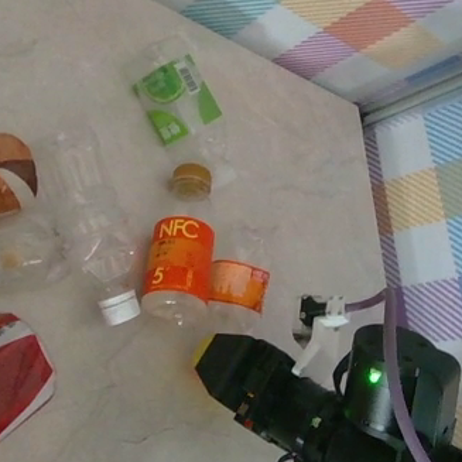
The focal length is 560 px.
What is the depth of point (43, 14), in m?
0.531
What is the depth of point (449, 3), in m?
0.702
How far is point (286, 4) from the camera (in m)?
0.686
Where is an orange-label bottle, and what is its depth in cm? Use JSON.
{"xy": [181, 247], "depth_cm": 49.4}
